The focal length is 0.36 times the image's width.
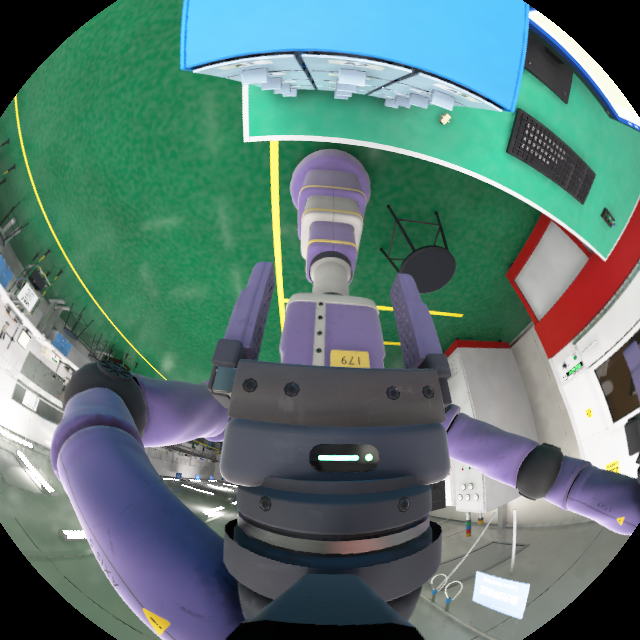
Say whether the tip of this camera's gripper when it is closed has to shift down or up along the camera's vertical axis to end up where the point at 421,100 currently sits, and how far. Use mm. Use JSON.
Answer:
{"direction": "up", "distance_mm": 277}

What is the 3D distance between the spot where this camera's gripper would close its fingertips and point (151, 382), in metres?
0.194

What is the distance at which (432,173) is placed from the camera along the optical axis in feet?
3.401

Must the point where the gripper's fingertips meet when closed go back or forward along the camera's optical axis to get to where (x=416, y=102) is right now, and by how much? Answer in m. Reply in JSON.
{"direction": "forward", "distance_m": 0.063}

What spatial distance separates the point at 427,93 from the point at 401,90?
0.050 metres

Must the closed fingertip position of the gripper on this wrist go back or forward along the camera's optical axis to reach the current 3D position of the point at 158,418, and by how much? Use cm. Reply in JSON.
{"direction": "forward", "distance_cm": 3.4}

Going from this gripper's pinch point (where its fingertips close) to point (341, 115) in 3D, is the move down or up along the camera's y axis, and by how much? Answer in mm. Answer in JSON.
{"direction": "up", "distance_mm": 409}

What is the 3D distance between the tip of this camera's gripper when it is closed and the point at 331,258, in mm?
472

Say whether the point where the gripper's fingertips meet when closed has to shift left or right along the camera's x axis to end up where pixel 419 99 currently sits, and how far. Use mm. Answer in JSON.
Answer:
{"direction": "right", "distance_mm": 128}

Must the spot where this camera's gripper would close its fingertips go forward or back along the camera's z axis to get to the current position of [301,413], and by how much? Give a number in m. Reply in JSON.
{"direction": "back", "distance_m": 0.066}

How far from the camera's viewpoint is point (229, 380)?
7.4 centimetres

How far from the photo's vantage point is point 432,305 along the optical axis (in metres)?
1.929

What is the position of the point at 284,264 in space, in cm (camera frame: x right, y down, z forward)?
(-26.5, -41.4, 165.4)

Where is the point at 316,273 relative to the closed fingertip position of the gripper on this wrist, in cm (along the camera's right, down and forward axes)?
(-1.8, -9.7, 45.8)

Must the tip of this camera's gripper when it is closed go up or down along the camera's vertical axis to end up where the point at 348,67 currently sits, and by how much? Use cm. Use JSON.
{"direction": "up", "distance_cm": 22.1}

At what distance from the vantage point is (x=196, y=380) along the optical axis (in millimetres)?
3696

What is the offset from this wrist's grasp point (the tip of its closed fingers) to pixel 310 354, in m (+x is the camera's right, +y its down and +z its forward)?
(-0.024, 0.081, 0.242)

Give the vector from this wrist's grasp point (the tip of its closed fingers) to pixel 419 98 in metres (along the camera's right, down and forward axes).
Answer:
(0.128, -0.279, 0.057)

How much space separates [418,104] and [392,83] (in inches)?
2.25
